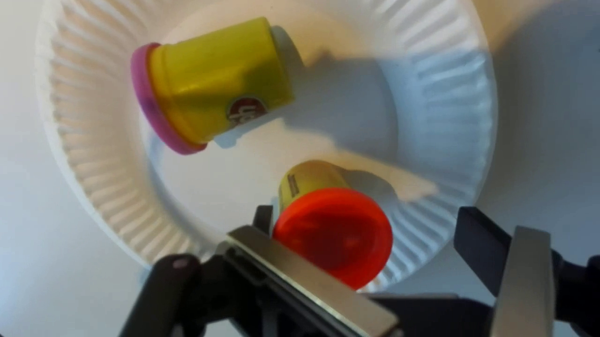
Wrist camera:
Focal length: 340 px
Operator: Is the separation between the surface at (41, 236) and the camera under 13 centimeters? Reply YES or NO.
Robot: NO.
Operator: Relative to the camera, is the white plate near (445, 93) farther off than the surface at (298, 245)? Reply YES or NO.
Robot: YES.
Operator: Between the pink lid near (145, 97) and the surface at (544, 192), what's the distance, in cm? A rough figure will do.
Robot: 20 centimeters.
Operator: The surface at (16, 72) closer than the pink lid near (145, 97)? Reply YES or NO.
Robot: NO.
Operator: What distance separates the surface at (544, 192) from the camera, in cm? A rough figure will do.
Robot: 18 centimeters.
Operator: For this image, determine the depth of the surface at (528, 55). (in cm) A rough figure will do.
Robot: 15 centimeters.
